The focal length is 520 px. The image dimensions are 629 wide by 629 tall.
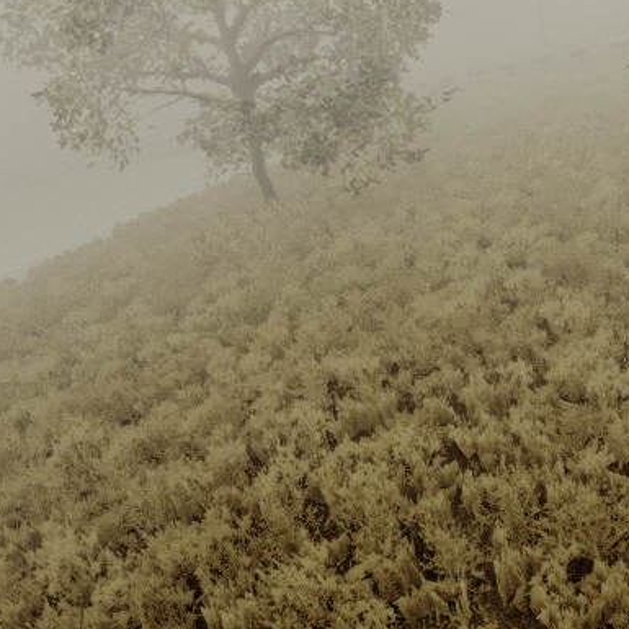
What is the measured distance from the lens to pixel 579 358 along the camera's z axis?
5455 mm

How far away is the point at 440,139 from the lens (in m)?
18.3

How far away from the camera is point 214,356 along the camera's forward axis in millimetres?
8155

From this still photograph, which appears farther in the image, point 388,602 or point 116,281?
point 116,281

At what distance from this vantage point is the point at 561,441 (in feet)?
15.4

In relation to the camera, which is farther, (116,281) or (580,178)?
(116,281)

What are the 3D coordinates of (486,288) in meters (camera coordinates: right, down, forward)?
(2.61, -0.42, 7.72)

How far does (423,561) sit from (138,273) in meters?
11.8

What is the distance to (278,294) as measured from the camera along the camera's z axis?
32.1ft

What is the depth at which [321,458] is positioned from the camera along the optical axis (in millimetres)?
5630

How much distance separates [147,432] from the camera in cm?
732

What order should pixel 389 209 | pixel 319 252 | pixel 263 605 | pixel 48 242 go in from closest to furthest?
pixel 263 605
pixel 319 252
pixel 389 209
pixel 48 242

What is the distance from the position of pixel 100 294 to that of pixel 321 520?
972 cm

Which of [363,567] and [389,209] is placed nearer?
[363,567]

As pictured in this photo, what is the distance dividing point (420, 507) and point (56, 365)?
776 cm

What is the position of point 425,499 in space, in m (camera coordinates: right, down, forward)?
(0.98, 1.56, 4.66)

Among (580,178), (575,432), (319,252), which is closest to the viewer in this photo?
(575,432)

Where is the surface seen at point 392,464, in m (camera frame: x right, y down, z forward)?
(0.74, 1.35, 4.95)

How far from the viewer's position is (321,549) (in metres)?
4.46

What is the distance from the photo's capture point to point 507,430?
5282 mm

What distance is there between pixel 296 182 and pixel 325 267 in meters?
8.12

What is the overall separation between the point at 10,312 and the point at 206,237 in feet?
16.4
